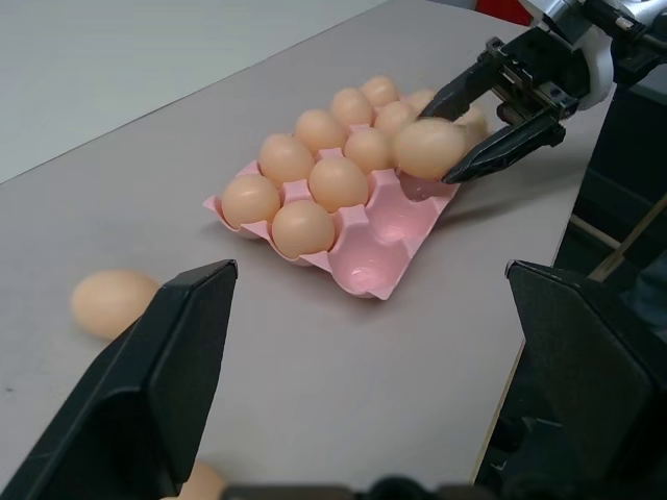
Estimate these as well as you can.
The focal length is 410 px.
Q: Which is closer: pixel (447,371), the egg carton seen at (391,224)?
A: pixel (447,371)
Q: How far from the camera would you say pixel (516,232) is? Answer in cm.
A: 30.6cm
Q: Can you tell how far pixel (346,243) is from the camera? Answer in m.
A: 0.256m
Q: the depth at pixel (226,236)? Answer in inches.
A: 11.2in
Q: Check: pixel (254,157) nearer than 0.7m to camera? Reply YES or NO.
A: YES
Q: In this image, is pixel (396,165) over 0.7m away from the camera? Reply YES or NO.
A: NO
